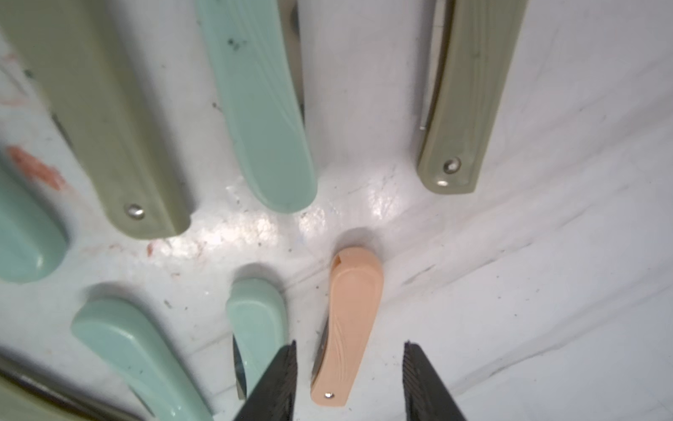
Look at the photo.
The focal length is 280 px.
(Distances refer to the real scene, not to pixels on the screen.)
| measured distance pixel column 423, row 156 to pixel column 395, row 44 | 3 centimetres |
| pixel column 462, row 65 range from camera | 8 centimetres |
| pixel column 415, row 97 camera depth | 9 centimetres |
